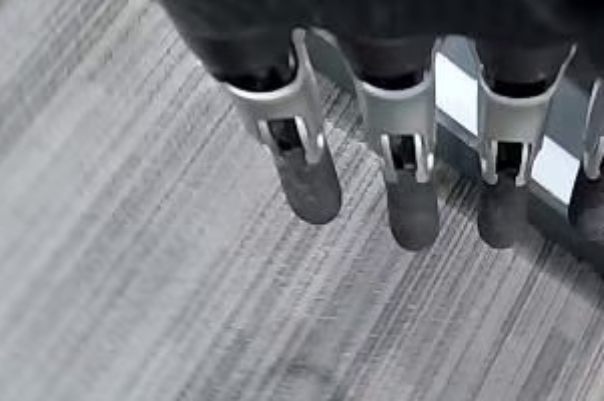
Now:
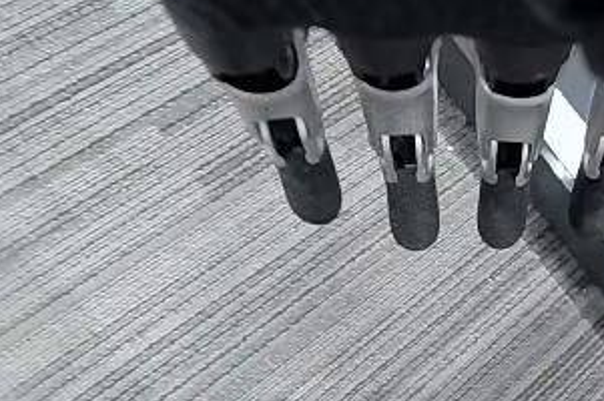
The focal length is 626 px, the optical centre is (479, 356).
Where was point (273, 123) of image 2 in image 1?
on the gripper
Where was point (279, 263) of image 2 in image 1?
[78, 235]
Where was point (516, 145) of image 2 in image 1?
on the gripper
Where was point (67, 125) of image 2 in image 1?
out of view
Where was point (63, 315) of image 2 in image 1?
out of view
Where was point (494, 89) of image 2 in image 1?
on the gripper
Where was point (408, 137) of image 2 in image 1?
on the gripper
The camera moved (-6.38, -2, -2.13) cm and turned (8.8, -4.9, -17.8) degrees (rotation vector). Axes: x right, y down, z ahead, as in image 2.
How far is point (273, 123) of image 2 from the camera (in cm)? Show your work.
Match in image 1: it moves with the camera, so can't triangulate
Estimated depth ≈ 14.9 cm
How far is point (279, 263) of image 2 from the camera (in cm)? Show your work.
Match in image 1: (78, 235)
Lens distortion: small
Corrected for the turn = (78, 235) rotated by (-8.8, 4.9, 17.8) degrees = (196, 235)
Parallax in x = 196 - 279 = -83 px
Pixels from centre = 196 - 479 = -283 px
Depth = (focal length * move right - pixels from centre * move ahead) / parallax = (626 * (-6.38) - (-283) * (-2.13)) / (-83) = (-3993.88 - 602.79) / (-83) = -4596.67 / (-83) = 55.4 cm
